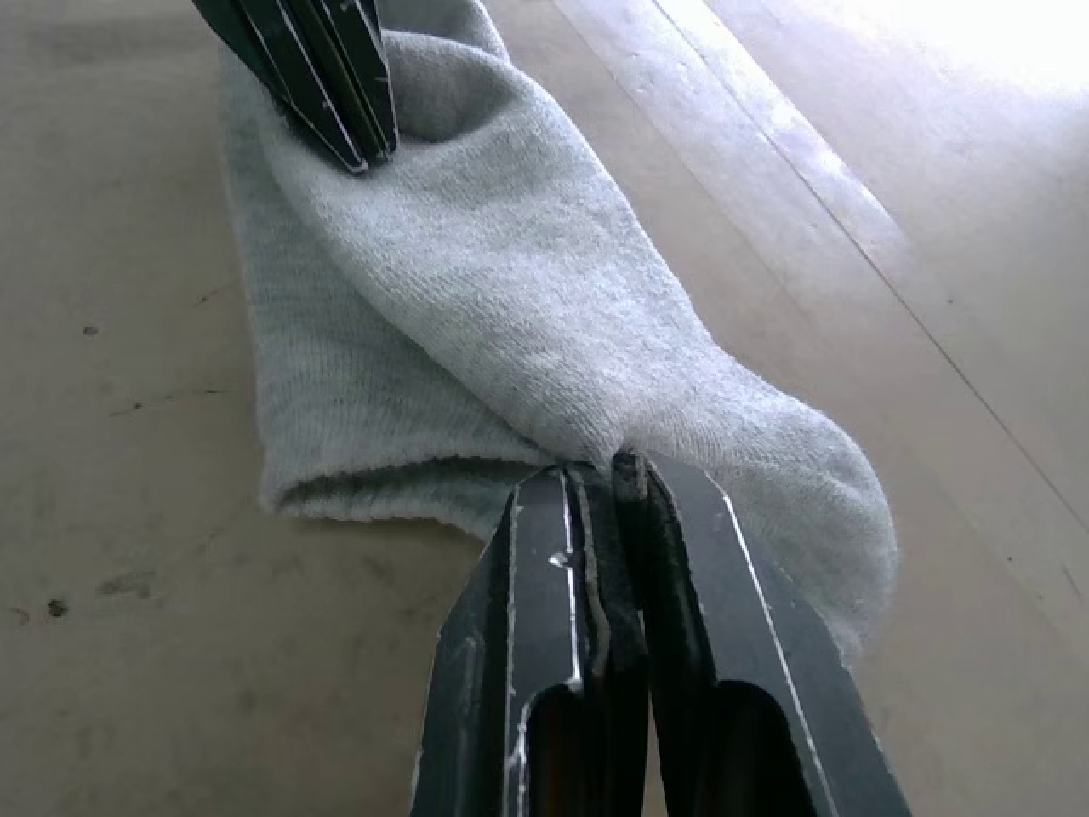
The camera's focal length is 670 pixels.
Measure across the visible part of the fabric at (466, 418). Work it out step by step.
True size: about 7.7 cm
Edges: (349, 519), (657, 256)
Size in pixels = sqrt((657 - 349)^2 + (519 - 256)^2) = 405 px
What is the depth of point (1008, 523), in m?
0.167
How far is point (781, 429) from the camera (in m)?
0.115
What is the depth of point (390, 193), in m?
0.132
